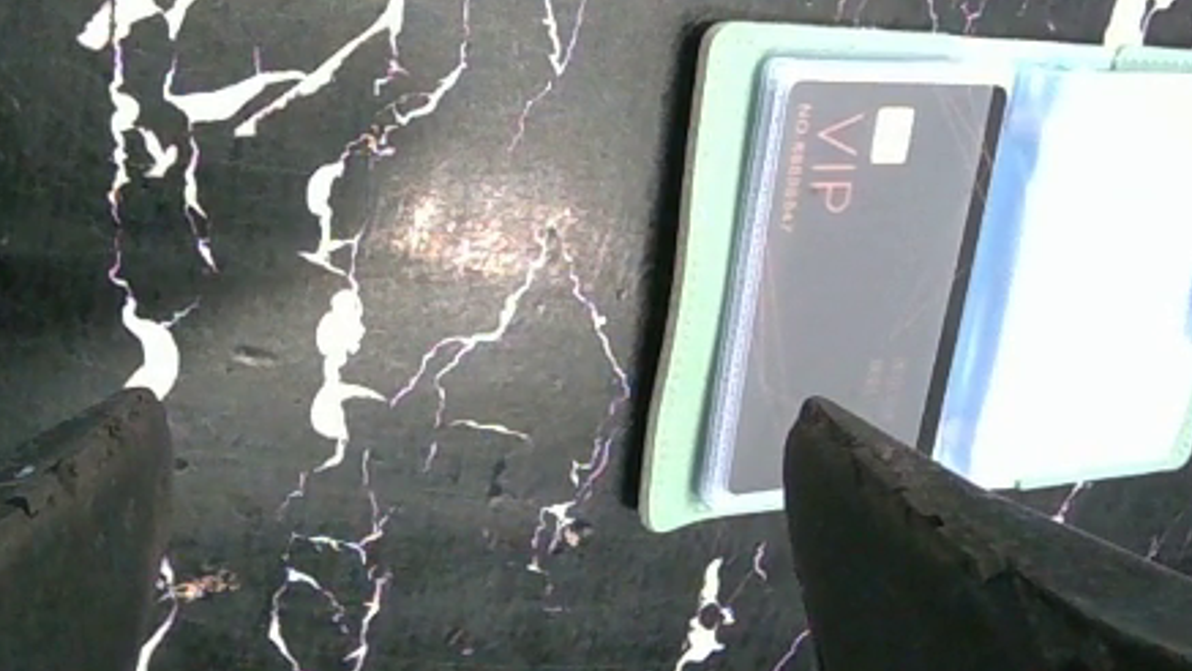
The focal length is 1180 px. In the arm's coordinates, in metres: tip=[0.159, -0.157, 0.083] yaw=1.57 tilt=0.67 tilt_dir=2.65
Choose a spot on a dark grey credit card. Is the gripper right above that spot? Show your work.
Dark grey credit card: at (885, 145)
Going straight down, the gripper lands at: (340, 273)
Error right in the image ≈ 0.106 m
Error up in the image ≈ 0.019 m
Image right, in the arm's axes = (cos(yaw), sin(yaw)) = (cos(1.57), sin(1.57)) = (0.001, 1.000)
Image up, in the arm's axes = (-sin(yaw), cos(yaw)) = (-1.000, 0.001)
Move = error right × image right + error up × image up = 0.106 × (0.001, 1.000) + 0.019 × (-1.000, 0.001) = (-0.019, 0.106) m
New position = tip + move = (0.159, -0.157) + (-0.019, 0.106) = (0.140, -0.051) m
Distance to move = √((-0.019)² + 0.106²) = 0.108 m
Lined up (within 0.02 m)? 0.108 ≥ 0.02, so no
